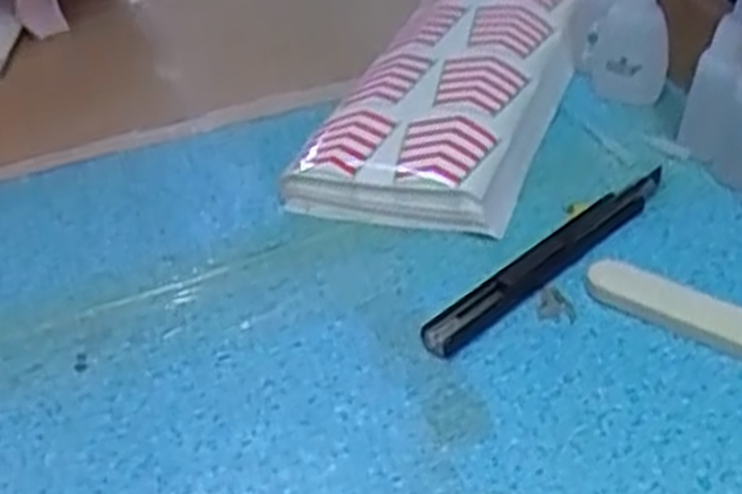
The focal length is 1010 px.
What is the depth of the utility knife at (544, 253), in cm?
41.4
